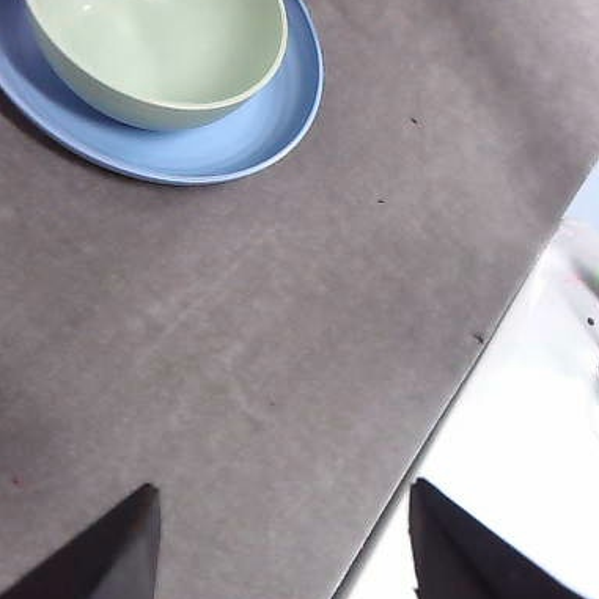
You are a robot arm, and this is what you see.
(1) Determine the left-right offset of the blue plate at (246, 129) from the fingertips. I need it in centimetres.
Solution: The left-right offset of the blue plate at (246, 129) with respect to the end effector is 2.5 cm to the left.
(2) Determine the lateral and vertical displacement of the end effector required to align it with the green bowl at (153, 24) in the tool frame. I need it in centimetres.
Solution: The sideways and vertical offset from the gripper's axis to the green bowl at (153, 24) is 8.1 cm to the left and 9.3 cm up.
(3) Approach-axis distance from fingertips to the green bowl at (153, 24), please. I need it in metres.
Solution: The approach-axis offset between the TCP and the green bowl at (153, 24) is 0.362 m.
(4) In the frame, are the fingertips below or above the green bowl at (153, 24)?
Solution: The fingertips appear below the green bowl at (153, 24) in the frame.
